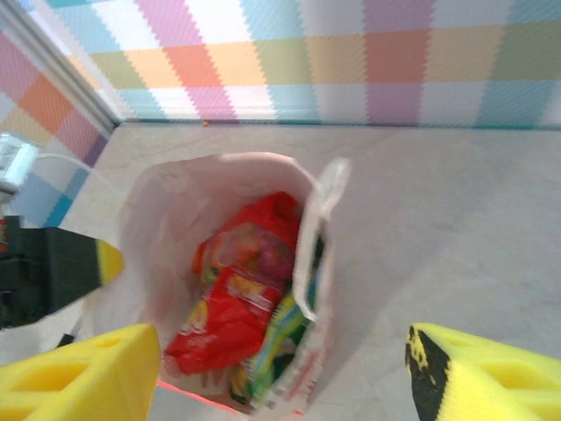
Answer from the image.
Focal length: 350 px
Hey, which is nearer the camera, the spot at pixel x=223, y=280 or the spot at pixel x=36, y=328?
the spot at pixel x=223, y=280
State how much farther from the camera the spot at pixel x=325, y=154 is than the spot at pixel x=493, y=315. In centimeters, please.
18.7 centimeters
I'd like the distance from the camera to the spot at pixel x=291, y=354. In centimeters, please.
28.0 centimeters
